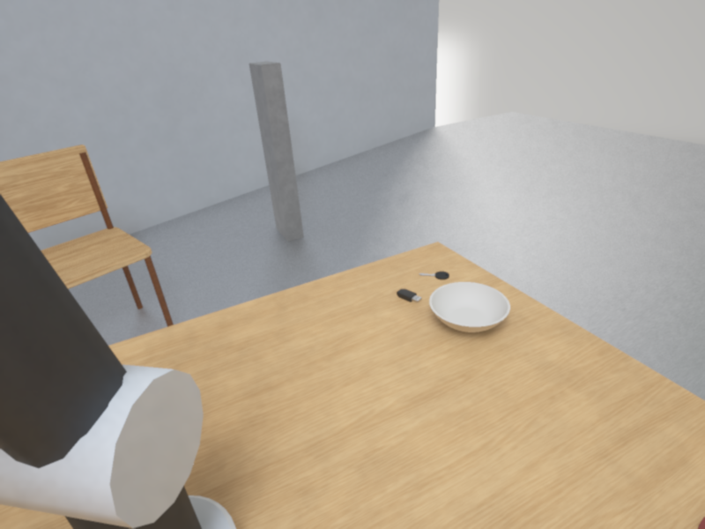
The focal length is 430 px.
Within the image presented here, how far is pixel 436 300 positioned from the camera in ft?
2.162

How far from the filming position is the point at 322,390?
54.2 cm

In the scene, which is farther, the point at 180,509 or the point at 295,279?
the point at 295,279

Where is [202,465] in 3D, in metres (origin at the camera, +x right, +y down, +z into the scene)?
(-0.160, 0.215, 0.458)

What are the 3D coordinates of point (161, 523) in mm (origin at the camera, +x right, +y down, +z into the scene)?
(-128, 174, 289)

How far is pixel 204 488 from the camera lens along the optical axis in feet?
1.427

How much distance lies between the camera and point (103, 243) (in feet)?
6.195

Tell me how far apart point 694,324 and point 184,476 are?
2.250m

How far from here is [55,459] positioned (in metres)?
0.225

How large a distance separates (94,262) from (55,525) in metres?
1.547

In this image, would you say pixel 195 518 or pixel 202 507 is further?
pixel 202 507

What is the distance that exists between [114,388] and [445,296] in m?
0.515

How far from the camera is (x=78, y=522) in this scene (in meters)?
0.260

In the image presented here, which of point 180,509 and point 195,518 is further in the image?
point 195,518

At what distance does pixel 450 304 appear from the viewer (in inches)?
26.41

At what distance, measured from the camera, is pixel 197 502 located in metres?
0.386

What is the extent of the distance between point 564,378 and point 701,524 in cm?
18.5
